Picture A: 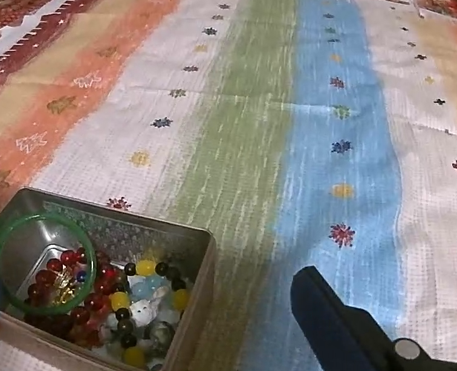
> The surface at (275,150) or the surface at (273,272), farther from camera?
surface at (275,150)
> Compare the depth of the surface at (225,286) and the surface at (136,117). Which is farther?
surface at (136,117)
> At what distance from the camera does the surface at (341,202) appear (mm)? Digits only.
316
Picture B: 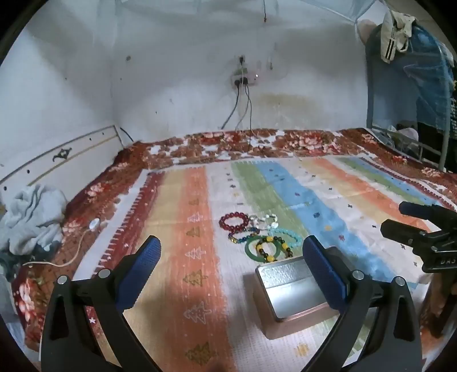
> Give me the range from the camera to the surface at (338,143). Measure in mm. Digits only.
1050
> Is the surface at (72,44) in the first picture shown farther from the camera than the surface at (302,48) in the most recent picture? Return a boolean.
false
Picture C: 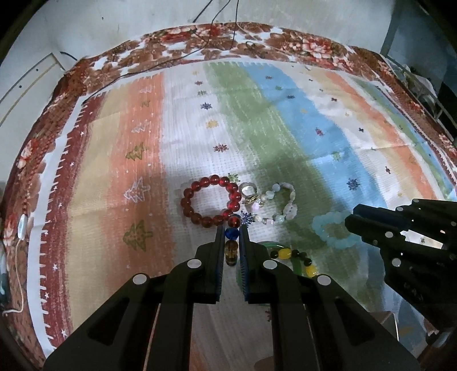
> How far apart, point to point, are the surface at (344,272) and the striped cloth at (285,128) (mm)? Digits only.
252
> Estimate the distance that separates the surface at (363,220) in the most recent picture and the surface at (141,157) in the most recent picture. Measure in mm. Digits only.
295
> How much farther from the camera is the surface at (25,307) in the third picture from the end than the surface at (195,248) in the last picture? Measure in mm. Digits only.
36
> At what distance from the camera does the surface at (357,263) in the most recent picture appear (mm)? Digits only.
176
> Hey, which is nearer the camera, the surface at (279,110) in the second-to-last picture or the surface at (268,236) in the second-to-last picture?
surface at (268,236) in the second-to-last picture
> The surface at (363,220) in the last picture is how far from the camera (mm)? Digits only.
116
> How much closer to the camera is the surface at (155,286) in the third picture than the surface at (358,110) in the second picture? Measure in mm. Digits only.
1100
